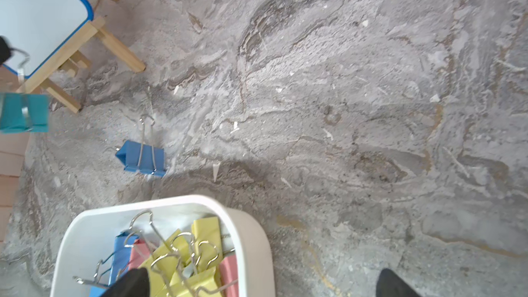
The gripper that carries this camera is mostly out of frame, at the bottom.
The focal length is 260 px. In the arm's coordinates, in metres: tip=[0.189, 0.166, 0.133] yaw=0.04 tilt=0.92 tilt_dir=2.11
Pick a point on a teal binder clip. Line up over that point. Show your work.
Teal binder clip: pixel (9, 113)
Where the gripper would land: (350, 253)
Offset right in the picture ≈ -0.236 m
Offset up in the picture ≈ 0.103 m
Picture right, in the arm's axes = (cos(yaw), sin(yaw)) = (cos(0.04), sin(0.04)) = (0.999, 0.040)
Picture up, in the arm's axes = (-sin(yaw), cos(yaw)) = (-0.040, 0.999)
Move = offset right · picture right + offset up · picture up = -0.236 · (0.999, 0.040) + 0.103 · (-0.040, 0.999) = (-0.240, 0.093) m
Goal = tip + move = (0.189, 0.166) + (-0.240, 0.093) = (-0.051, 0.259) m
Length of the move = √((-0.240)² + 0.093²) = 0.257 m
Lined up before the move (within 0.02 m)? 0.257 ≥ 0.02, so no
